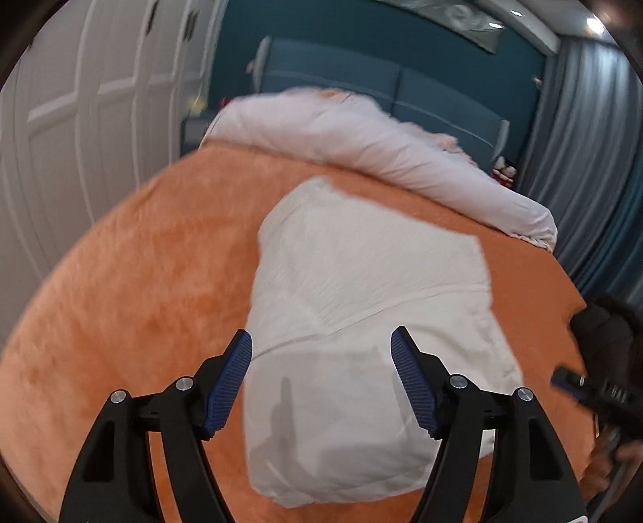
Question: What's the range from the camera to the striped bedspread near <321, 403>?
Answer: I can't see the striped bedspread here.

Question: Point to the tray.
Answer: The camera can't see the tray from here.

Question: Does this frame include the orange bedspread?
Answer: Yes

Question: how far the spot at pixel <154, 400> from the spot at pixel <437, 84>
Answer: 198.7 cm

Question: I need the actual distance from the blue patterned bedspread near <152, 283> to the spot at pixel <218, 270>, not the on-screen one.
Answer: I can't spot any blue patterned bedspread.

